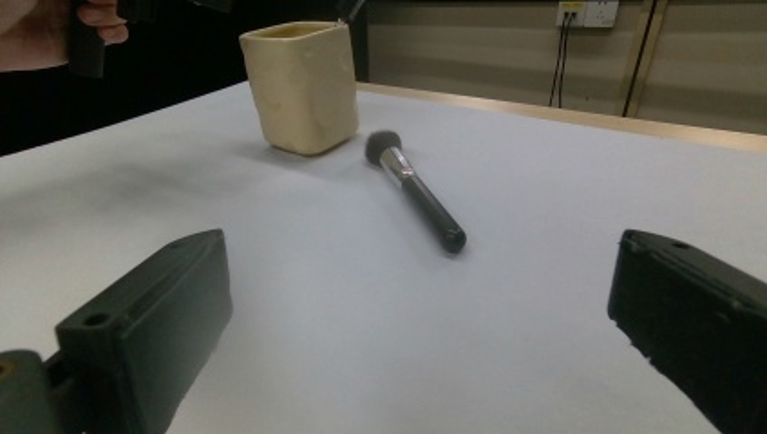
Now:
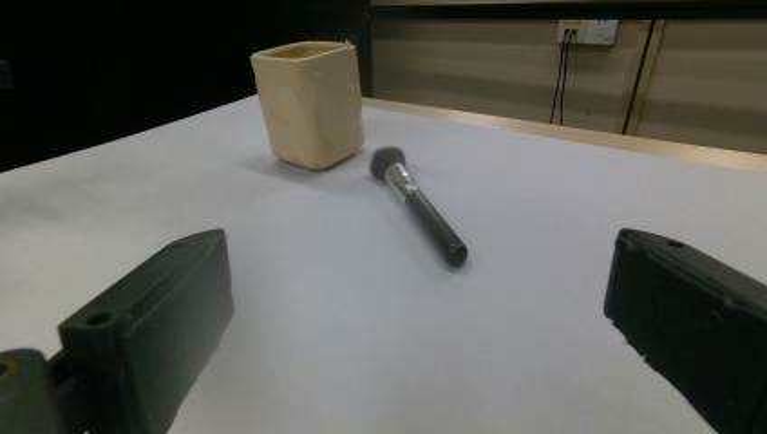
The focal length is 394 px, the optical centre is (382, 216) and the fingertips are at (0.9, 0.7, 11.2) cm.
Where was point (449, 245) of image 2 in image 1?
[447, 231]
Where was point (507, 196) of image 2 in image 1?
[506, 180]
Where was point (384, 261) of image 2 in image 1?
[379, 248]
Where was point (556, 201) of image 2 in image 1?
[557, 185]
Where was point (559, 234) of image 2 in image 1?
[561, 218]
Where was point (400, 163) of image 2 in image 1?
[396, 147]
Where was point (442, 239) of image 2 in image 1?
[439, 225]
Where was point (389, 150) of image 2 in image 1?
[385, 135]
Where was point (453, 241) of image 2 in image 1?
[451, 227]
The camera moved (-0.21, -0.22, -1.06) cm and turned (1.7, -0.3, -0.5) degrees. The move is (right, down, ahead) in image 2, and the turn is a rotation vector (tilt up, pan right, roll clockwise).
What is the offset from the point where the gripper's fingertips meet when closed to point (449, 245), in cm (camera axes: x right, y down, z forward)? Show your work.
Same point in image 1: (447, 231)
Lens distortion: small
Without the rotation = (447, 231) rotated by (-1.7, 0.3, 0.5) degrees = (449, 243)
Disparity in y = 243 − 245 = -2 px, too small to triangulate
Depth by eye ≈ 25.5 cm
Right of the camera = (x − centre x) × depth / focal length = (449 − 382) × 25.5 / 394 = 4.3 cm
Down from the camera = (y − centre y) × depth / focal length = (245 − 216) × 25.5 / 394 = 1.9 cm
From the fingertips = (right, down, depth) − fingertips = (4.3, 1.9, 25.5) − (0.9, 0.7, 11.2) = (3.4, 1.2, 14.3) cm
Between the fingers? no
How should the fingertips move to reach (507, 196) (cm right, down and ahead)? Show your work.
Same point in image 1: (506, 180)
Lens distortion: small
Without the rotation = (506, 180) rotated by (-1.7, 0.3, 0.5) degrees = (508, 193)
Disparity in y = 193 − 196 = -3 px, too small to triangulate
Depth by eye ≈ 32.9 cm
Right of the camera = (x − centre x) × depth / focal length = (507 − 382) × 32.9 / 394 = 10.4 cm
Down from the camera = (y − centre y) × depth / focal length = (196 − 216) × 32.9 / 394 = -1.7 cm
From the fingertips = (right, down, depth) − fingertips = (10.4, -1.7, 32.9) − (0.9, 0.7, 11.2) = (9.5, -2.4, 21.7) cm
Between the fingers? no
